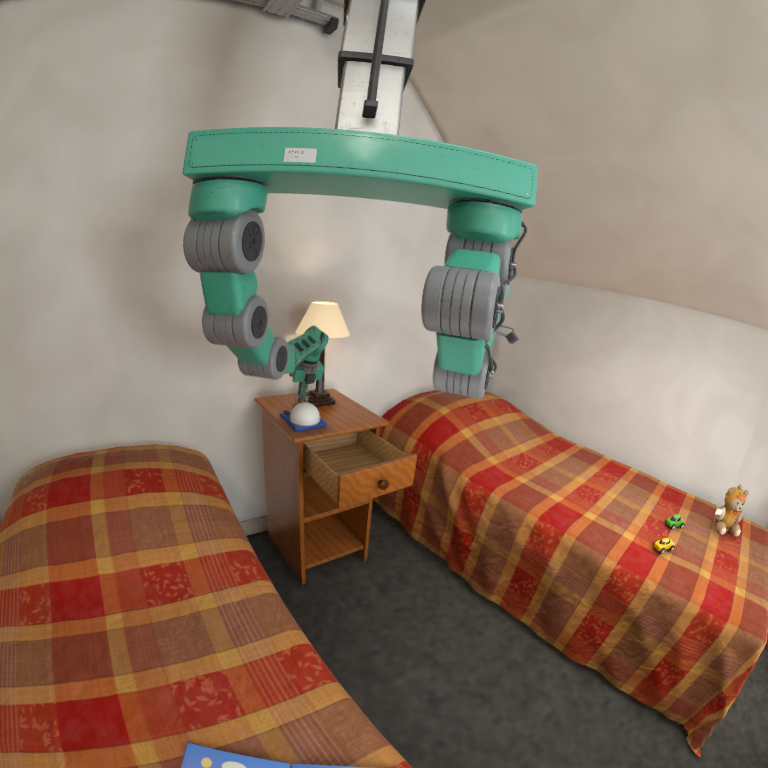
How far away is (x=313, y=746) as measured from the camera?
1.419 feet

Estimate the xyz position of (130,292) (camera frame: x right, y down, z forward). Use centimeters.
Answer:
(-90.1, -32.5, 108.5)

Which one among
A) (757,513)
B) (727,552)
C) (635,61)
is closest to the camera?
(635,61)

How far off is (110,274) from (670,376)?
2459 millimetres

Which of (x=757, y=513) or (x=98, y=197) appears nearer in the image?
(x=98, y=197)

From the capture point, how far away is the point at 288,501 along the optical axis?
4.489 ft

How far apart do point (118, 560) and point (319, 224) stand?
1.410 meters

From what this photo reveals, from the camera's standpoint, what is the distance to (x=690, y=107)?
0.707 metres

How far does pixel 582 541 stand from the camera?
1076mm

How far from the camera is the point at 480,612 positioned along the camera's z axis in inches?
52.03

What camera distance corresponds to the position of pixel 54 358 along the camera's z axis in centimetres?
95.9

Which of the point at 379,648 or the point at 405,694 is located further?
the point at 379,648

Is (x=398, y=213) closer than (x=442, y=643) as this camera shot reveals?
No

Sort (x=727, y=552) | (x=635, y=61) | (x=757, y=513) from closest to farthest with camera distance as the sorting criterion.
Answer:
(x=635, y=61) < (x=727, y=552) < (x=757, y=513)

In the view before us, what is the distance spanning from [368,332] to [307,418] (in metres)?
0.667

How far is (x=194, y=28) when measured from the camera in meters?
0.826

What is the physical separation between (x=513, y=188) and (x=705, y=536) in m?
1.510

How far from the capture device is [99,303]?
3.356ft

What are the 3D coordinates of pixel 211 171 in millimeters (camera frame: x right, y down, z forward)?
(-272, -336, 478)

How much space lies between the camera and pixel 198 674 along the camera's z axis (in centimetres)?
52.9

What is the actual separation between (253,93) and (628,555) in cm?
217.6

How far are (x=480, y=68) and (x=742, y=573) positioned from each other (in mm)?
2269

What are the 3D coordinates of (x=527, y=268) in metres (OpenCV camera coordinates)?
(0.863, -0.695, 2.054)
